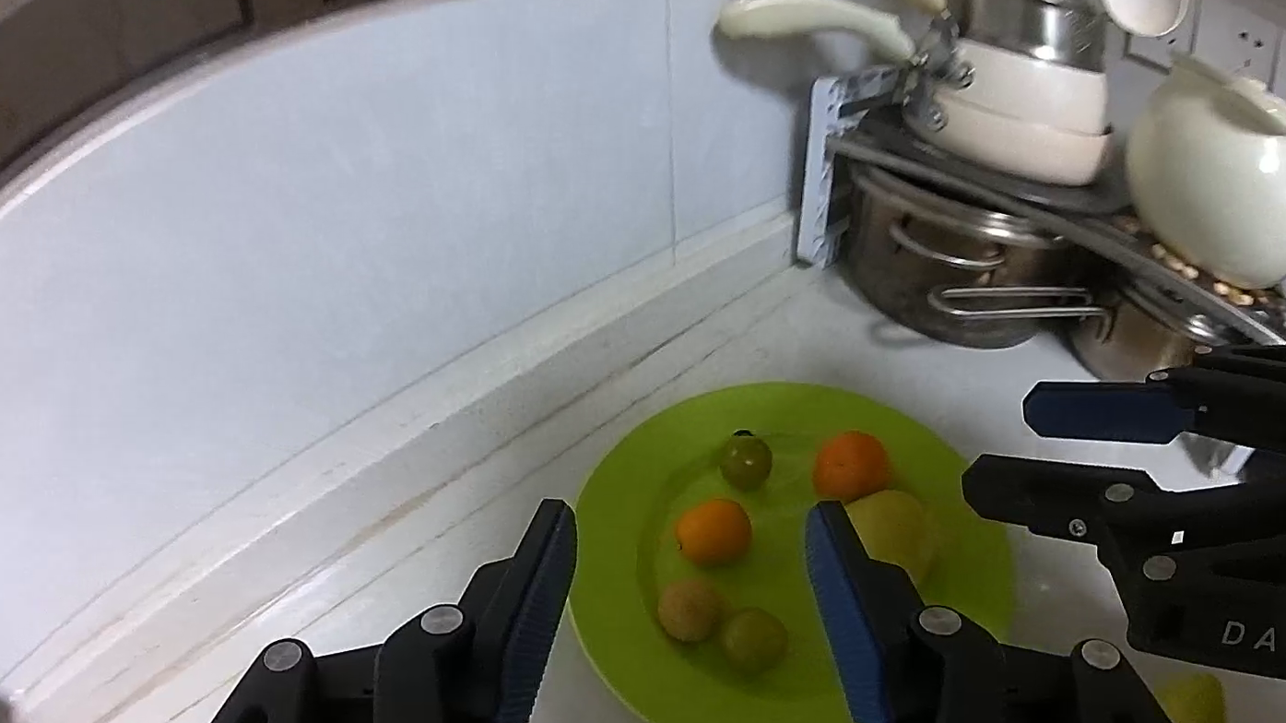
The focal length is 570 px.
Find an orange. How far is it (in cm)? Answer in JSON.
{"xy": [853, 468], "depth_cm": 26.7}
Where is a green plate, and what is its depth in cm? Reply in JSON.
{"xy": [786, 718], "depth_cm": 19.7}
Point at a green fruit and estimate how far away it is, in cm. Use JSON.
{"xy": [755, 639], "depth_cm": 21.3}
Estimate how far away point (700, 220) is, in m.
0.40
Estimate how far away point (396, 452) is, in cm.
27.2
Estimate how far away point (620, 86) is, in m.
0.29
